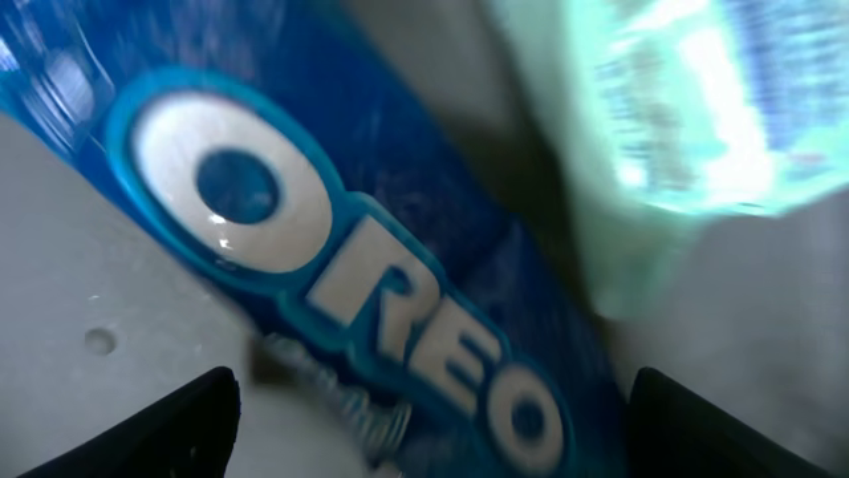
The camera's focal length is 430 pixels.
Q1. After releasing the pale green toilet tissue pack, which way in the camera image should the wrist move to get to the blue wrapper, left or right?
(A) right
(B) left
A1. (B)

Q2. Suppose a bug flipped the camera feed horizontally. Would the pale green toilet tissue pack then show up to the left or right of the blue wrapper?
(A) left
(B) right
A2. (A)

